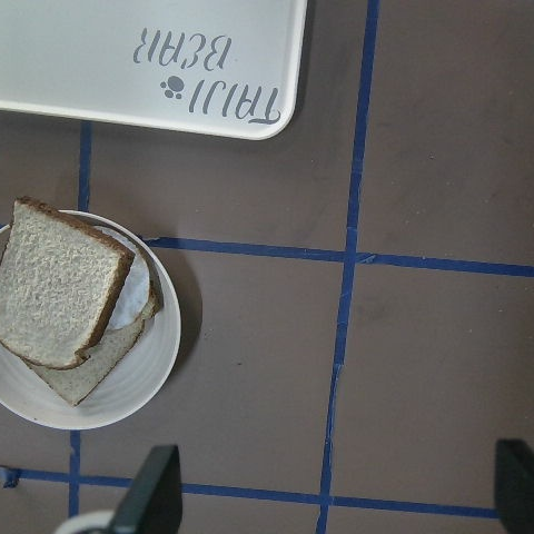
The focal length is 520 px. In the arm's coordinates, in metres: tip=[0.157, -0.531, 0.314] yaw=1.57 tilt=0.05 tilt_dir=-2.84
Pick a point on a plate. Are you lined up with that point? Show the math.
Plate: pixel (136, 378)
Going straight down, the gripper lands at: (315, 306)
Offset right in the picture ≈ -0.169 m
Offset up in the picture ≈ -0.064 m
Picture right, in the arm's axes = (cos(yaw), sin(yaw)) = (cos(1.57), sin(1.57)) = (0.001, 1.000)
Picture up, in the arm's axes = (-sin(yaw), cos(yaw)) = (-1.000, 0.001)
Move = offset right × picture right + offset up × picture up = -0.169 × (0.001, 1.000) + (-0.064) × (-1.000, 0.001) = (0.064, -0.169) m
New position = tip + move = (0.157, -0.531) + (0.064, -0.169) = (0.221, -0.700) m
Distance to move = √(0.064² + (-0.169)²) = 0.181 m
Lined up (within 0.02 m)? 0.181 ≥ 0.02, so no
